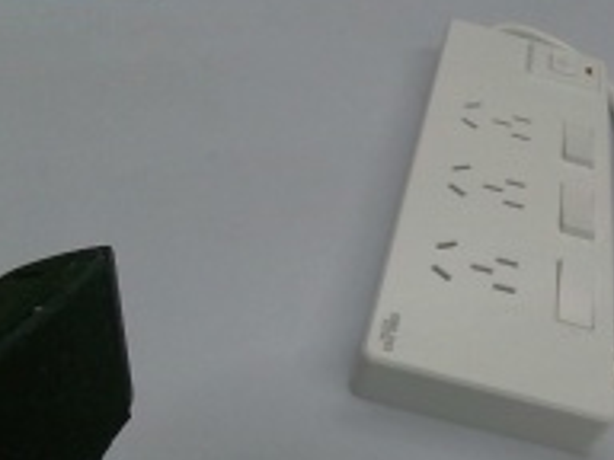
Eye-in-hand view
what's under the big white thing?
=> it's lying on a plain pale grey surface.
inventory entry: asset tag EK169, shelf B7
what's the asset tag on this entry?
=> the asset tag is EK169.
Tell me the distance between the camera and the strip @ <497, 222>. Report lengths in inches. Just the number.
=> 10.3
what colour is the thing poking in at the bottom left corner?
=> it's very dark, a blackish green.
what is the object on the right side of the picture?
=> it's a power strip with three rows of sockets and some switches.
